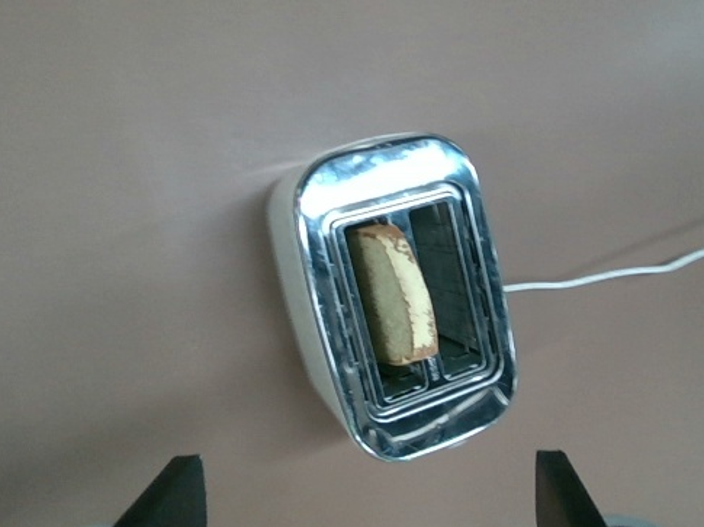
Pointing the fingers straight at the bread near <391, 280> calls for a shift of 0.1 cm right and 1.7 cm up.
The approach-axis offset between the TCP and the bread near <391, 280> is 23.3 cm.
